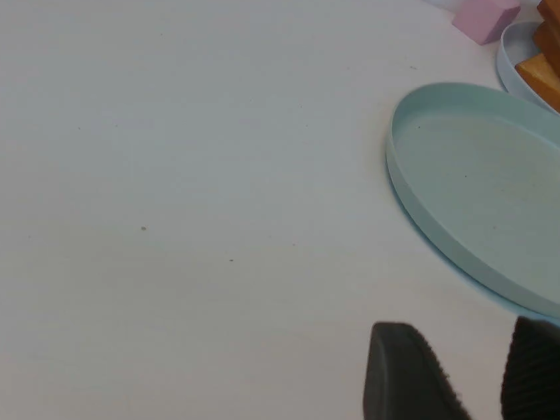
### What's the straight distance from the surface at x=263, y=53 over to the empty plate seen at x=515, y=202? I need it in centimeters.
Around 18.6 centimeters, point to point.

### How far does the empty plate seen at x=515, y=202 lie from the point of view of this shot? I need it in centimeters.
Looks like 37.9 centimeters.

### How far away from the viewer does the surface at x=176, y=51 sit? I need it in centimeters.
It's roughly 36.7 centimeters from the lens.

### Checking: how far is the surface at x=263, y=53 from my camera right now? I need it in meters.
I'd estimate 0.404 meters.

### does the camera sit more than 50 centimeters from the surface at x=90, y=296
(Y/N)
N

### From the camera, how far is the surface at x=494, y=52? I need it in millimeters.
About 518 millimeters.

